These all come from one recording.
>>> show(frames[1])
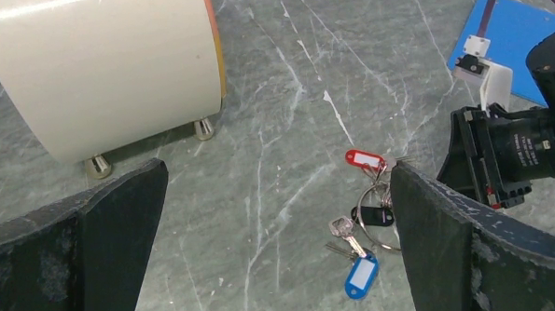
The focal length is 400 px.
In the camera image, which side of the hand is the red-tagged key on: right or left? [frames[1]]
Right
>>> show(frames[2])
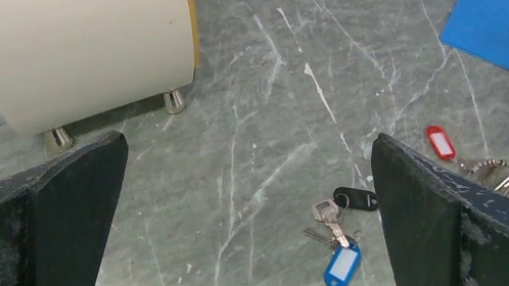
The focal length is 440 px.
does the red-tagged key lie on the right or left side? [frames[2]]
Right
